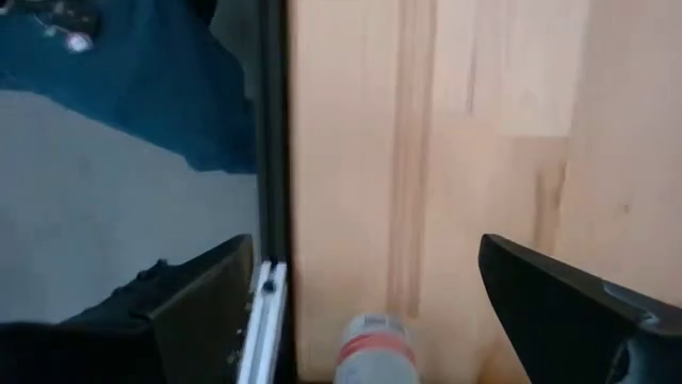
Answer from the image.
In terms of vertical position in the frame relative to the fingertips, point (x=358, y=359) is further down.
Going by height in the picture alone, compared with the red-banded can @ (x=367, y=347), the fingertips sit higher.
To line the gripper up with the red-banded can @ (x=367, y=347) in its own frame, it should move 0.007 meters right and 0.118 meters down.
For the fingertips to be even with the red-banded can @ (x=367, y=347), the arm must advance 0.079 meters.
